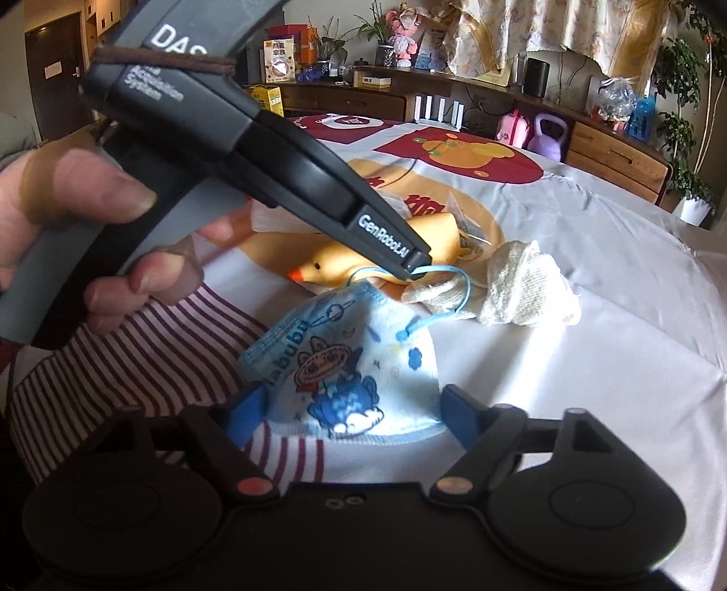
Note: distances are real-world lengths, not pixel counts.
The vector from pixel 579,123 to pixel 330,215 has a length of 1.598 metres.
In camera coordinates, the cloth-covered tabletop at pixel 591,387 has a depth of 0.163 metres.
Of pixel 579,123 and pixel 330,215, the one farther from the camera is pixel 579,123.
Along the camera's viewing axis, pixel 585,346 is 0.182 metres out.
